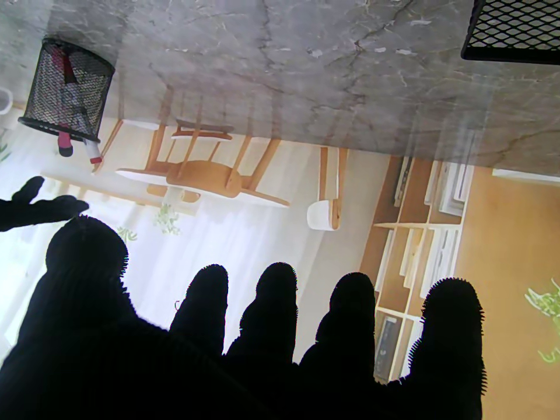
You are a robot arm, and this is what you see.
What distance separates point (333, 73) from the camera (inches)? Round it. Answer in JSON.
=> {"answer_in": 11}
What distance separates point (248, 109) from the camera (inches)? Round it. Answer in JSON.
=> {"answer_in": 17}
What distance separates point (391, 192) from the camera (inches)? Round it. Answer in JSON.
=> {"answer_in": 19}
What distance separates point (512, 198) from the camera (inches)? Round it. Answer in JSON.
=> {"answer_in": 17}
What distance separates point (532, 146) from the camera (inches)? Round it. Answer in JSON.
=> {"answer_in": 13}
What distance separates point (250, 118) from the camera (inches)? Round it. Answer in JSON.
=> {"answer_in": 19}
